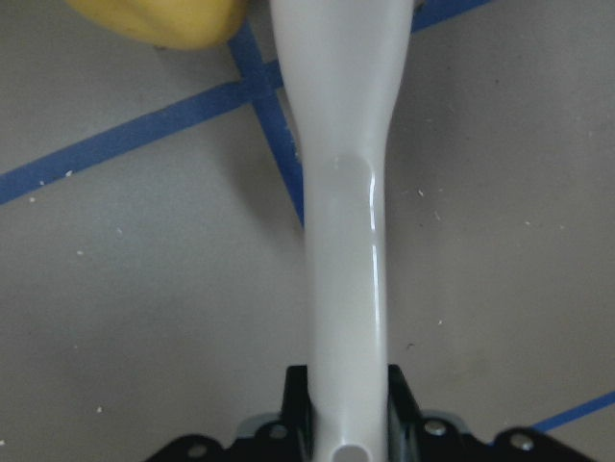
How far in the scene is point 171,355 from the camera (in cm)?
20.7

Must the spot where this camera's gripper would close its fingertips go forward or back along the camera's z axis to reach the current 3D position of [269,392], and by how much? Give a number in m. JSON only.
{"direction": "forward", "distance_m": 0.062}

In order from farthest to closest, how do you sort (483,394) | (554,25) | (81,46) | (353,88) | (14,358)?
(483,394), (14,358), (554,25), (81,46), (353,88)

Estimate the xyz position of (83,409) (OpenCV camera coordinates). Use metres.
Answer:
(-0.107, 0.084, 0.211)

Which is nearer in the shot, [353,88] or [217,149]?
[353,88]

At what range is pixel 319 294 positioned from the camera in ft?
0.412

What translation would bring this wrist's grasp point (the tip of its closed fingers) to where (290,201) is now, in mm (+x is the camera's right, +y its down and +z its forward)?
(-20, -71, 28)

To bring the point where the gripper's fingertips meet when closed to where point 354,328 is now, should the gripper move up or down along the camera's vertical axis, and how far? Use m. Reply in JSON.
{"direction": "up", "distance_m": 0.031}

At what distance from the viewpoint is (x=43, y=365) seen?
0.200 m

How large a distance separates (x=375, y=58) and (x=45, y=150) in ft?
0.417

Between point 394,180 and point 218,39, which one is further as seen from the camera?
point 394,180

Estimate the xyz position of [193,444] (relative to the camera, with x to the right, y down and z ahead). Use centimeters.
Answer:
(-2.7, 5.0, 10.5)

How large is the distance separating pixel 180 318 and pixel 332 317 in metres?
0.101

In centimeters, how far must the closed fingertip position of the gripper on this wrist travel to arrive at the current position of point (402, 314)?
6.8

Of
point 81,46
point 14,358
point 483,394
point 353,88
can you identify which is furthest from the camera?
point 483,394

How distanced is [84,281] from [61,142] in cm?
5.8

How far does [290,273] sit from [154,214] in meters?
0.063

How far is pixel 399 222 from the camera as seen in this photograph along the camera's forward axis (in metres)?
0.199

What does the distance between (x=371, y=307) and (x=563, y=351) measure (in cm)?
17.3

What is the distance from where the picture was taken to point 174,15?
5.56 inches

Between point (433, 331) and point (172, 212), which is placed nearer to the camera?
point (172, 212)

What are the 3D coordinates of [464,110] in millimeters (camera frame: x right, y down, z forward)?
(64, -50, 184)

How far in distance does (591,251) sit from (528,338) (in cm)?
5.4

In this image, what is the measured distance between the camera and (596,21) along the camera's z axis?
0.178 meters

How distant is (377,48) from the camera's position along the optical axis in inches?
4.61

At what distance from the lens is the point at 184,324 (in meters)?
0.202

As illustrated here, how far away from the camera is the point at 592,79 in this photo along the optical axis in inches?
7.35
